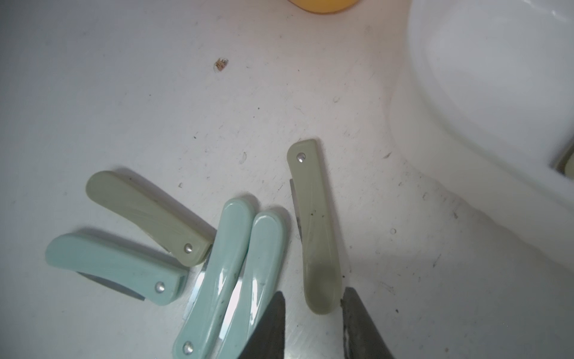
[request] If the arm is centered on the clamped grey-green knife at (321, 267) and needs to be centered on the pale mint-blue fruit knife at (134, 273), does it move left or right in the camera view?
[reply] left
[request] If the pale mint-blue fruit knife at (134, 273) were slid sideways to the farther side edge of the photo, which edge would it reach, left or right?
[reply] right
